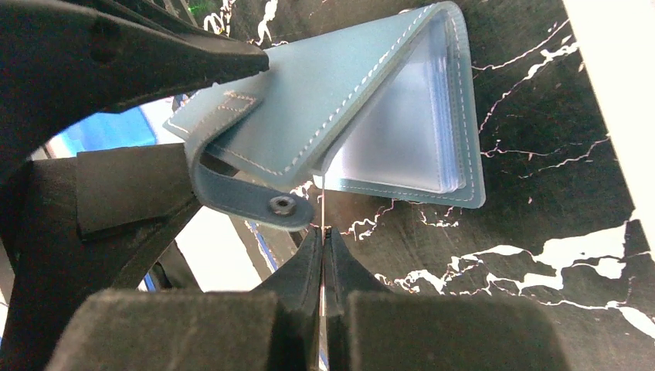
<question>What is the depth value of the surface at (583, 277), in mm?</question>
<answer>115 millimetres</answer>
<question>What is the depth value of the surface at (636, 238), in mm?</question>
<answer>99 millimetres</answer>
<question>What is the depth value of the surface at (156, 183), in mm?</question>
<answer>116 millimetres</answer>
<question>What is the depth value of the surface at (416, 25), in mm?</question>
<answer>104 millimetres</answer>
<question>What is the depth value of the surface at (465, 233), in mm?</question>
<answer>146 millimetres</answer>
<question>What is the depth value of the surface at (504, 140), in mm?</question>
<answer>117 millimetres</answer>
